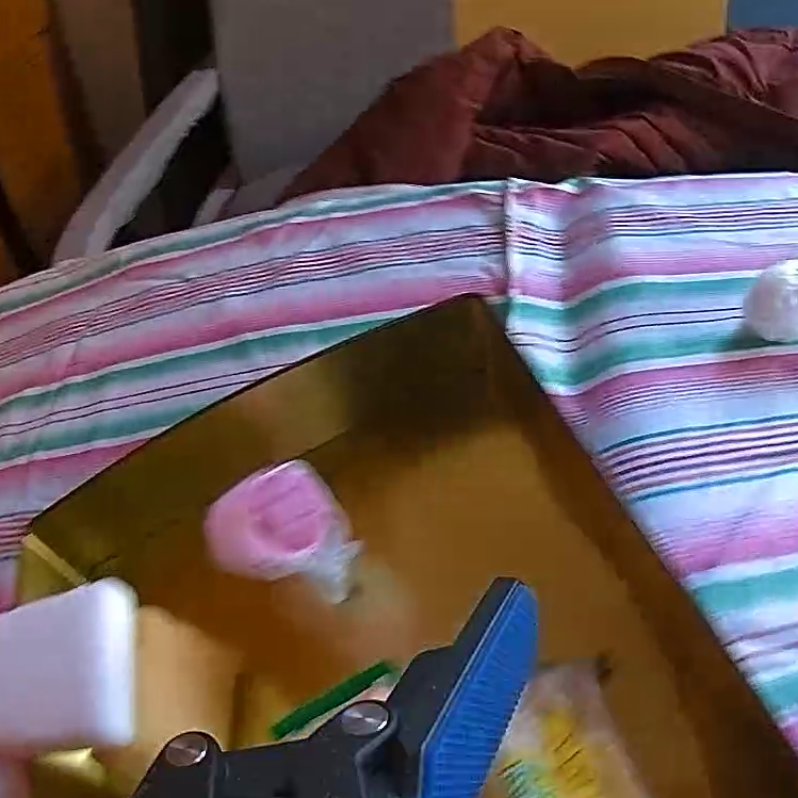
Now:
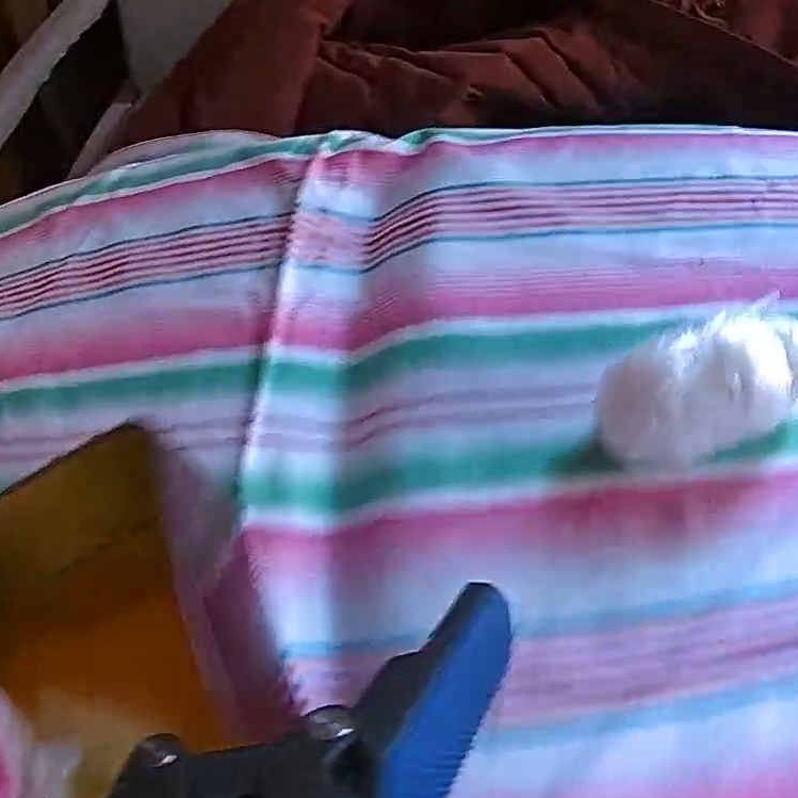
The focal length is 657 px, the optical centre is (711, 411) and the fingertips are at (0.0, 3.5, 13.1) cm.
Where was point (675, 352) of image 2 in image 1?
[788, 271]
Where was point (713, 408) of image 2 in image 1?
out of view
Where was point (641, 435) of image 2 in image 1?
[773, 316]
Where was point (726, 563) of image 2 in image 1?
out of view
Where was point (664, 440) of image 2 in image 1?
[787, 320]
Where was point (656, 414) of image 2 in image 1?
[782, 303]
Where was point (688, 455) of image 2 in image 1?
out of view
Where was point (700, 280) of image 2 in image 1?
[786, 253]
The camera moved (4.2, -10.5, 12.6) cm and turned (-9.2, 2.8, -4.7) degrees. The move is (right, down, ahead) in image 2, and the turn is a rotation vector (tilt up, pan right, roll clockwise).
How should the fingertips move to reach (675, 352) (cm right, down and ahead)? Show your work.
Match in image 1: (788, 271)
Lens distortion: small
Without the rotation = (788, 271) rotated by (9.2, -2.8, 4.7) degrees = (775, 163)
Parallax in y = 163 - 352 = -189 px
Pixels from centre = 163 - 411 = -248 px
Depth = (focal length * move down - pixels from centre * move ahead) / parallax = (657 * (-10.5) - (-248) * 12.6) / (-189) = (-6898.5 - (-3124.8)) / (-189) = -3773.7 / (-189) = 20.0 cm
Right of the camera = (x - centre x) * depth / focal length = (675 - 711) * 20.0 / 657 = -1.1 cm
Down from the camera = (y - centre y) * depth / focal length = (352 - 411) * 20.0 / 657 = -1.8 cm
From the fingertips = (right, down, depth) - fingertips = (-1.1, -1.8, 20.0) - (0.0, 3.5, 13.1) = (-1.1, -5.3, 6.9) cm
Would the fingertips close on that exact spot? no
